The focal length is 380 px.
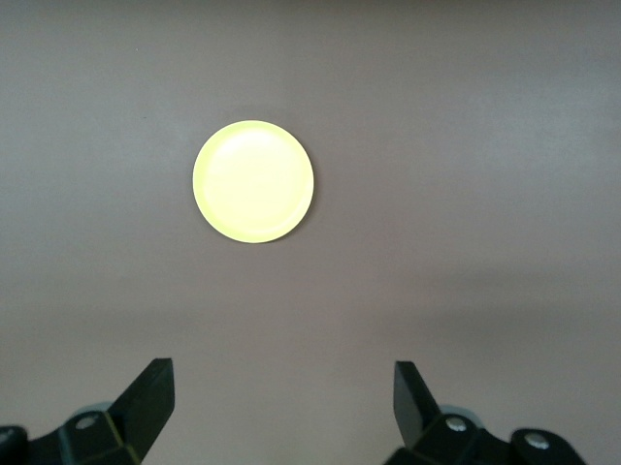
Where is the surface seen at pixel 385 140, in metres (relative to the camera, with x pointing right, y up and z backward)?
(0.112, 0.143, -0.576)

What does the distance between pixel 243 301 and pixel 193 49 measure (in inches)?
15.86

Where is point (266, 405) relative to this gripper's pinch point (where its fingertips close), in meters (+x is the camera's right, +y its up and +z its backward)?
(-0.068, -0.231, -0.470)

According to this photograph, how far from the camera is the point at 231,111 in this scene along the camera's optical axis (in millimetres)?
581

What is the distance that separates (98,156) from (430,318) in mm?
593

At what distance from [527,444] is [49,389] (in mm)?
785

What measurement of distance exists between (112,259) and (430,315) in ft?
1.733

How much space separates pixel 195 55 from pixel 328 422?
632 millimetres

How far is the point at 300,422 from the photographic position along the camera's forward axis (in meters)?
0.634

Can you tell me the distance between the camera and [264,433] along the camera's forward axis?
2.097ft

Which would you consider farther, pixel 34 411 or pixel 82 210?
pixel 34 411

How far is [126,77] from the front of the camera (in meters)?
0.582

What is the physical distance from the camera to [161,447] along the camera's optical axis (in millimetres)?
651

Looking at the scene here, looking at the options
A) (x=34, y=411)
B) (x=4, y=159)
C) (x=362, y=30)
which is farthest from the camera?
(x=34, y=411)

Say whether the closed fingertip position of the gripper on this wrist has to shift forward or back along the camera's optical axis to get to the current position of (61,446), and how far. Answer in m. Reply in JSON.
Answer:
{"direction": "back", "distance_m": 0.066}

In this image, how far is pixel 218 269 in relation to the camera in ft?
2.003

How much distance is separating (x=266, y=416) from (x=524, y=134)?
24.25 inches

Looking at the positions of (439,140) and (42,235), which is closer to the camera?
(439,140)

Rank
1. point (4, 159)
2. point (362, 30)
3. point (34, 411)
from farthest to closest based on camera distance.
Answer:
1. point (34, 411)
2. point (4, 159)
3. point (362, 30)

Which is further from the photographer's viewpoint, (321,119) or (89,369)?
(89,369)

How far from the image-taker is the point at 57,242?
61.6 cm

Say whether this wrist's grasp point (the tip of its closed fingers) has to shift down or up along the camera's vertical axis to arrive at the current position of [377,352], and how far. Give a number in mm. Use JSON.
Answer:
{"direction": "down", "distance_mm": 134}

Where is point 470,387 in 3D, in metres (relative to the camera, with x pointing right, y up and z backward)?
(0.258, -0.252, -0.613)

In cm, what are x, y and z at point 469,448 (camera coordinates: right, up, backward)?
(4.0, -5.5, -9.6)

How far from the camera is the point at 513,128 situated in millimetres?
566

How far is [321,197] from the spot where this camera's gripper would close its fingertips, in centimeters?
44.3

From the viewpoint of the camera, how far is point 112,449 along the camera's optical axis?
94 millimetres
